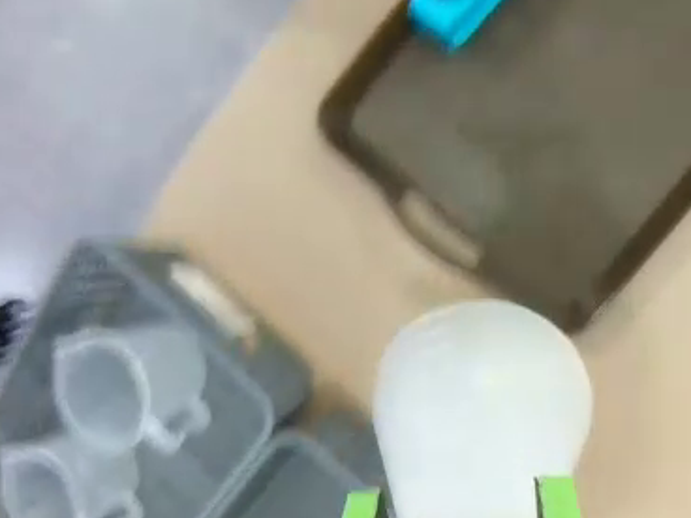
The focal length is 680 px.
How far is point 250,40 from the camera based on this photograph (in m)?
1.581

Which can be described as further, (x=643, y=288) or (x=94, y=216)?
(x=94, y=216)

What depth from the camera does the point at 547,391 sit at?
0.201 meters

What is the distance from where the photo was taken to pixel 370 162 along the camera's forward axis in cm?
57.4

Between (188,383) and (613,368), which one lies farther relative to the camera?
(188,383)

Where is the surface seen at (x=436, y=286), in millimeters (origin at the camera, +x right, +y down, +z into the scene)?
(77, 23, 573)

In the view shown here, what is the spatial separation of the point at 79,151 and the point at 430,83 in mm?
1415

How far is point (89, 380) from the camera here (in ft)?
1.876

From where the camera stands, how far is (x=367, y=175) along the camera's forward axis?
1.836 ft

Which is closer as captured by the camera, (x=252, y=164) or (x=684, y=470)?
(x=684, y=470)

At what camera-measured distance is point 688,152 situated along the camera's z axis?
0.506 metres

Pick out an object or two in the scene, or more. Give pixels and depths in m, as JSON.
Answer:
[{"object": "conical flask", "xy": [476, 421], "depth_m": 0.182}]

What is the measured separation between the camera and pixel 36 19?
1769 mm

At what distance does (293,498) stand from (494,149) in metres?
0.365

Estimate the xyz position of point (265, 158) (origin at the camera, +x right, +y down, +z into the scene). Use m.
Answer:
(-0.072, -0.091, 0.611)

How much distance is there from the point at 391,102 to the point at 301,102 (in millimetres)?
82

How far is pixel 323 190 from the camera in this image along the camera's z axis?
59.7 centimetres

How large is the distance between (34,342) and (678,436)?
0.565 meters
